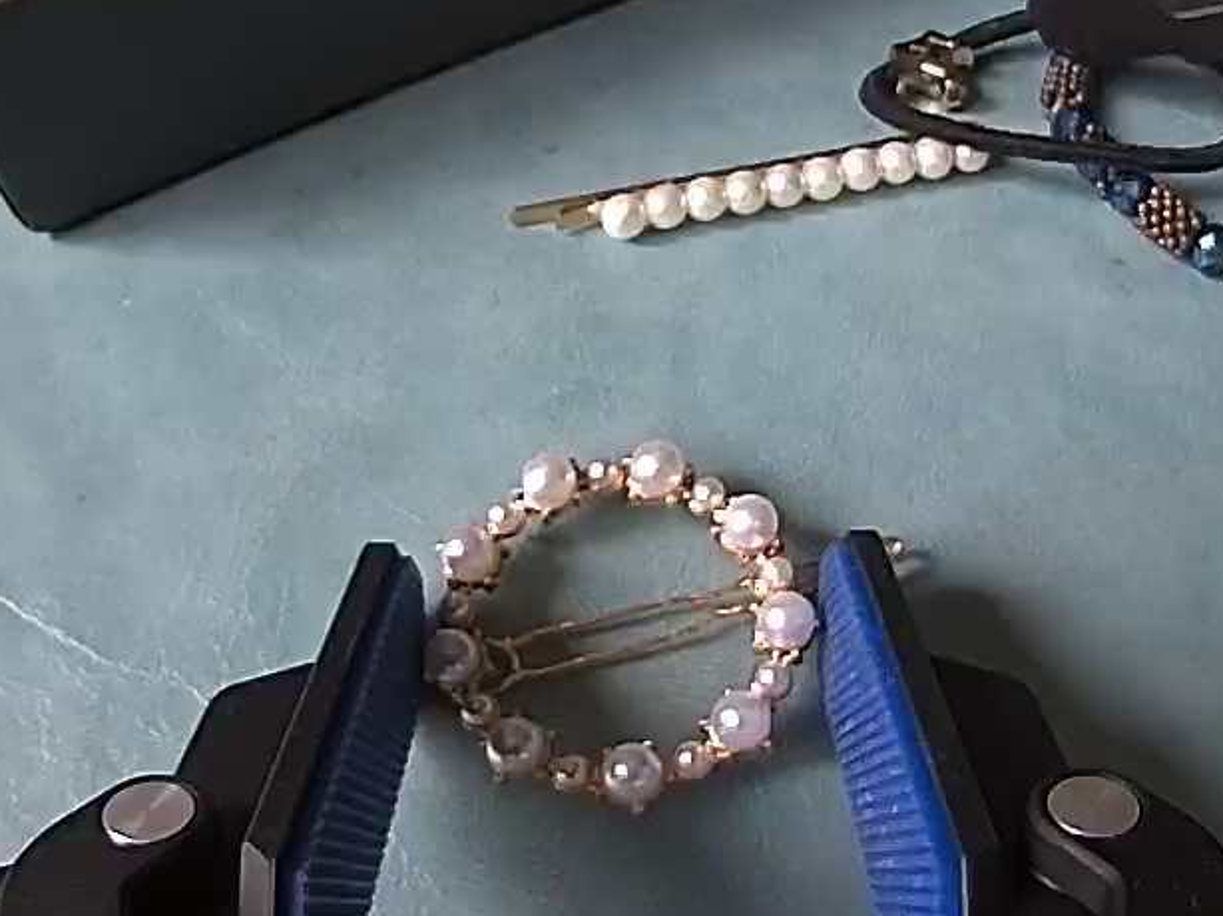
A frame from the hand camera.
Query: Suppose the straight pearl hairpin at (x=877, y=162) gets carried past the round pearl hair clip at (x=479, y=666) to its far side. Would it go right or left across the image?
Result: Left.
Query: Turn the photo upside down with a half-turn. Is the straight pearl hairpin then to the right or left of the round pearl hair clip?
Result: Left.
